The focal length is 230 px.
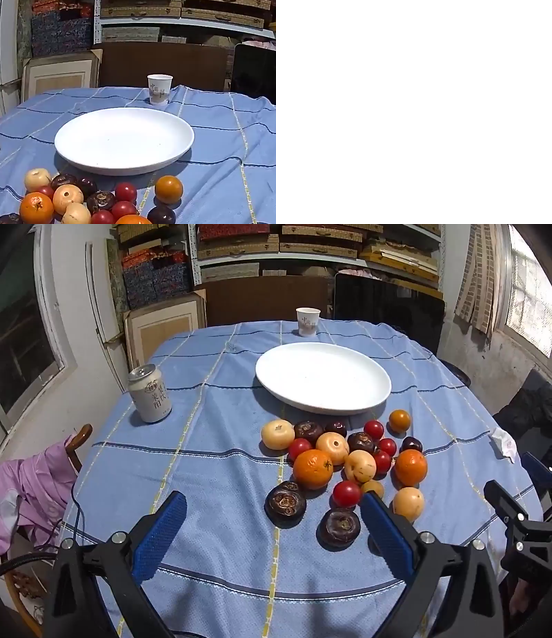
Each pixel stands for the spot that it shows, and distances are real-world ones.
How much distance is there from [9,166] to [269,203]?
1.495ft

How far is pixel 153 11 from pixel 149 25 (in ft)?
0.411

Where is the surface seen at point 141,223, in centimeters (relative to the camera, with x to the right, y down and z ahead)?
(0.2, 10.9, 21.0)

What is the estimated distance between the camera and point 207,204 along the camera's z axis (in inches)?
11.18

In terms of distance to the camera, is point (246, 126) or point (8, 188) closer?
point (8, 188)

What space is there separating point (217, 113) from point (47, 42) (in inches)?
61.06

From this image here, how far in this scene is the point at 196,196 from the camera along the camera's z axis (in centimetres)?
29.6

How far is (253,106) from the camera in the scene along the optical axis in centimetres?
68.8

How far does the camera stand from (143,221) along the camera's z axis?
213 millimetres

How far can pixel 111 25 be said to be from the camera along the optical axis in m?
1.558

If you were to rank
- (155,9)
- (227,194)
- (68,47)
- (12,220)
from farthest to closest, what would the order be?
(68,47) → (155,9) → (227,194) → (12,220)

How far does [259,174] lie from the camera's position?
1.122 feet

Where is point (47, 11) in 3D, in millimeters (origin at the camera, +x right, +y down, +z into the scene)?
(-737, -847, 1645)

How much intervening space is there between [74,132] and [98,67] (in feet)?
3.732

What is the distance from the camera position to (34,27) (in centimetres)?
169.6

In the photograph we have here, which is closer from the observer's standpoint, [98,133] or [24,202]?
[24,202]

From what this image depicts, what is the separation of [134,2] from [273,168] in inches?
54.44

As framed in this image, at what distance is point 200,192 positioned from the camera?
0.303 metres

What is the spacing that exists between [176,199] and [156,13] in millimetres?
1378

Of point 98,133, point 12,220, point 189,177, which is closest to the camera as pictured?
point 12,220

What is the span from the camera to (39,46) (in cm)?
173.8

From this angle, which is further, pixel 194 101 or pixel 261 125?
pixel 194 101

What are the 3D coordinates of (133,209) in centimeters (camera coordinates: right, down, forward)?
(-0.8, 11.2, 25.3)
